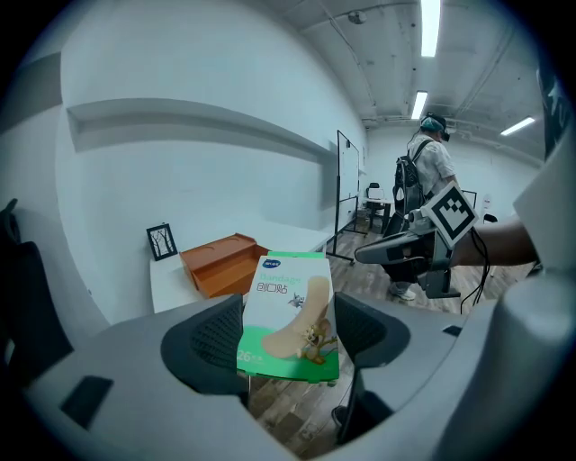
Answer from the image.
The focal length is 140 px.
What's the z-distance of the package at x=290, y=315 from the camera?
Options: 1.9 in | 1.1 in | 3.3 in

3.3 in

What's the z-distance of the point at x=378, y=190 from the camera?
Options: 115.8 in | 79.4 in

115.8 in

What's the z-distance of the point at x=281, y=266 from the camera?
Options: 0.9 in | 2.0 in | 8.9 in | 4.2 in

4.2 in

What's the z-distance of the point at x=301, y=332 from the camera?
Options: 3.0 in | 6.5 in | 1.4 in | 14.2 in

3.0 in

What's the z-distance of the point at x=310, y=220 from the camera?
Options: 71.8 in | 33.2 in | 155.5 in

71.8 in

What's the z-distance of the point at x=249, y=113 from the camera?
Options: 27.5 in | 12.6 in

27.5 in

